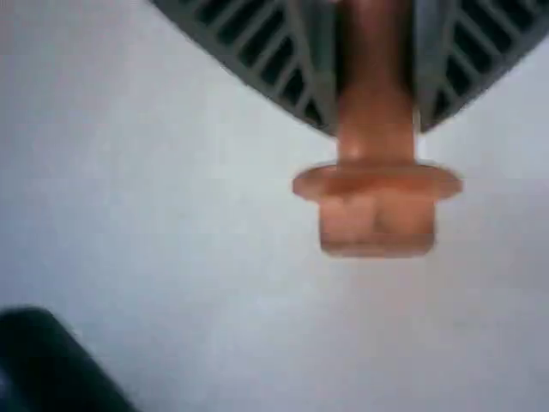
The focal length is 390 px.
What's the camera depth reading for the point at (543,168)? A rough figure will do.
approximately 141 millimeters

